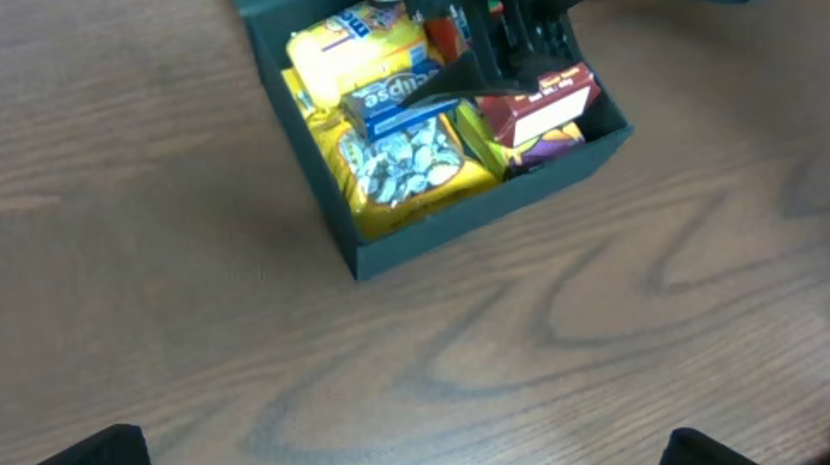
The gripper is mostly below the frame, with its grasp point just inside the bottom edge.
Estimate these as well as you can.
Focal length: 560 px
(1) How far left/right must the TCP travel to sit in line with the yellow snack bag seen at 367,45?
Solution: 2.3 centimetres to the left, roughly.
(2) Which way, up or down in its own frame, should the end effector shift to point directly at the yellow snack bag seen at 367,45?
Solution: You'd move up.
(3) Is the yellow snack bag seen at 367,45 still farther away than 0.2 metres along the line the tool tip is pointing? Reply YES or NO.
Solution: YES
